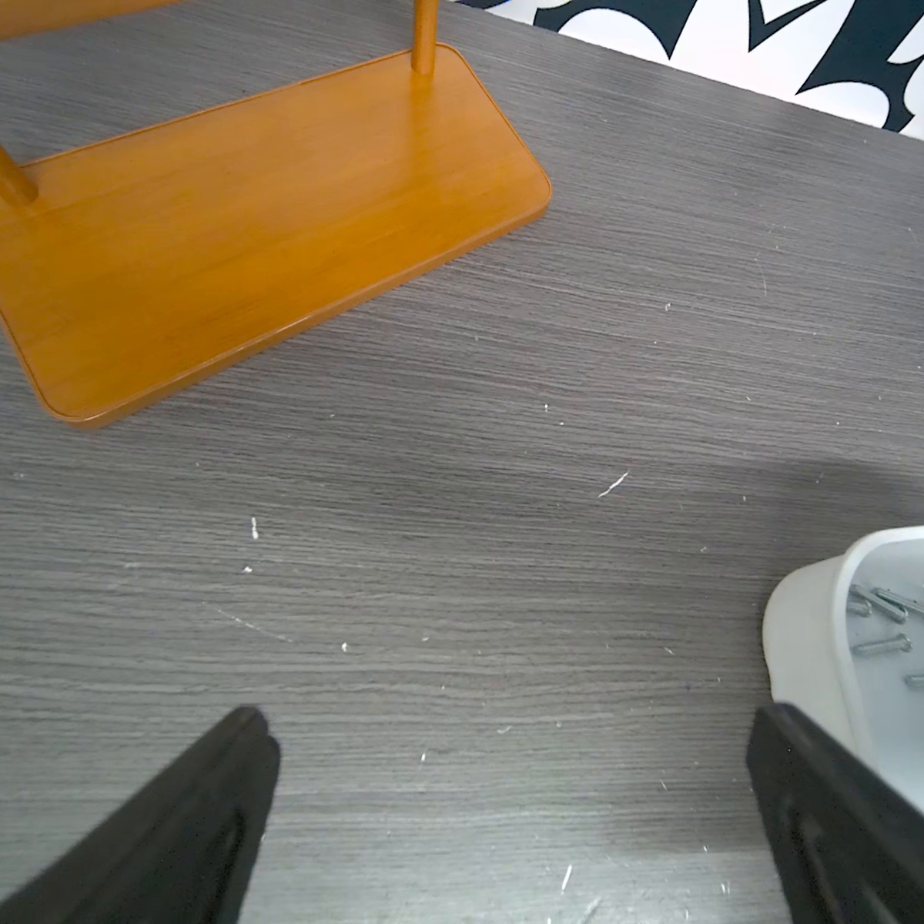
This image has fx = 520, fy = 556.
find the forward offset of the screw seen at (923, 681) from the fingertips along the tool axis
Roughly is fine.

Still 14 centimetres.

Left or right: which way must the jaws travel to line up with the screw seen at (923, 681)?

Confirmed: right.

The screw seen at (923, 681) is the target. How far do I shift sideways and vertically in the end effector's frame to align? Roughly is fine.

The gripper should go 24 centimetres to the right and 16 centimetres down.

